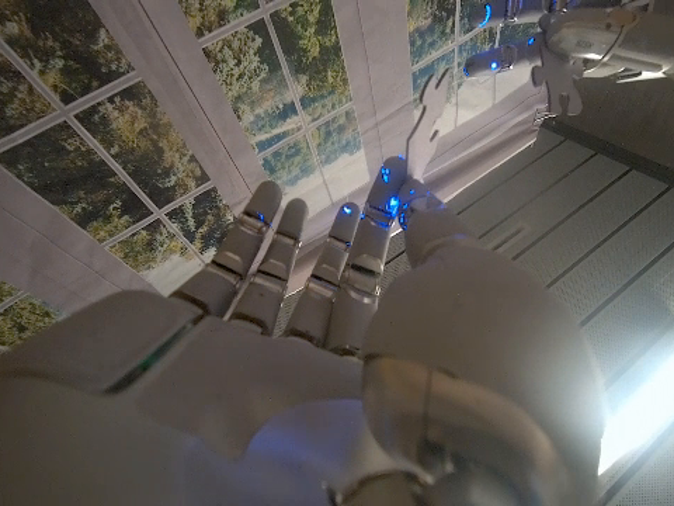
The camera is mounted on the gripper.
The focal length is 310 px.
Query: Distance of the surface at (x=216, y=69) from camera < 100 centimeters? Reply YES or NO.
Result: YES
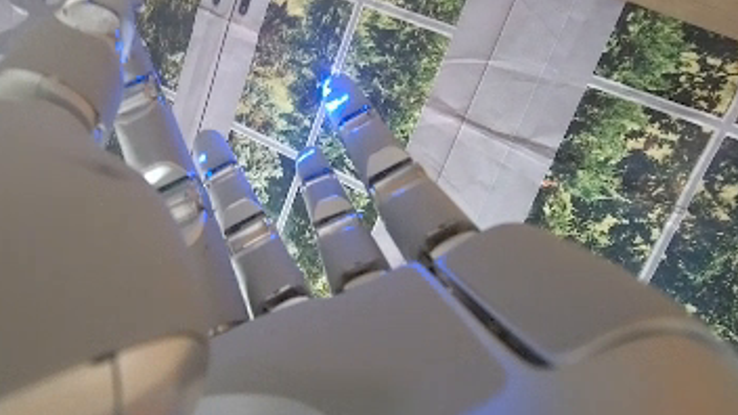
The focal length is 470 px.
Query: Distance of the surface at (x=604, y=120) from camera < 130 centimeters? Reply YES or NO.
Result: YES
